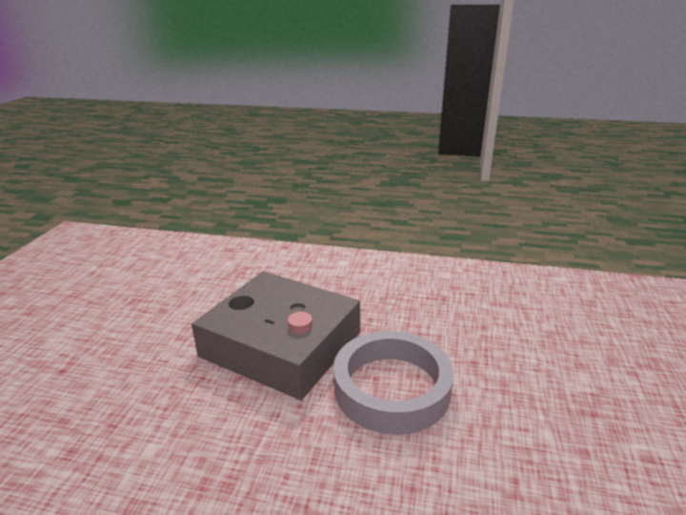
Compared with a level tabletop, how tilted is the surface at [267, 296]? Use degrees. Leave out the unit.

0

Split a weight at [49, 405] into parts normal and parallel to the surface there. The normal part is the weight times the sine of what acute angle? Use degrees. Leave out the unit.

90

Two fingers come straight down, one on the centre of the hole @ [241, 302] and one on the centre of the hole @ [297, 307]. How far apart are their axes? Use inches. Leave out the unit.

2.2

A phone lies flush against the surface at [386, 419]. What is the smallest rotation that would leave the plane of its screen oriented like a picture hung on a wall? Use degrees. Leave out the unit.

0

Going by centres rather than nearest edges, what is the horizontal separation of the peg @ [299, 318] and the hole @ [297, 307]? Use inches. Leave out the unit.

1.2

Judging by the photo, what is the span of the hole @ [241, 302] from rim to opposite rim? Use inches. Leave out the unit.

1.0

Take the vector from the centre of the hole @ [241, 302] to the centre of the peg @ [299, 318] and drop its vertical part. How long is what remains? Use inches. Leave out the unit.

2.8

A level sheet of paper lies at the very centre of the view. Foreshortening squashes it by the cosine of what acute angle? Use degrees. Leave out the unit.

61

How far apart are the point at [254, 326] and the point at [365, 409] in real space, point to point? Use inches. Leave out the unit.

5.0

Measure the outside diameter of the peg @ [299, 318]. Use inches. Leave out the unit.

0.8

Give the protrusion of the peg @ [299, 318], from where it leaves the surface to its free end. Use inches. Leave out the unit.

0.3

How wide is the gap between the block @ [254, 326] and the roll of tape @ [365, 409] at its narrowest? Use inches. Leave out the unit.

0.4

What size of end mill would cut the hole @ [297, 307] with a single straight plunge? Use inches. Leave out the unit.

0.6

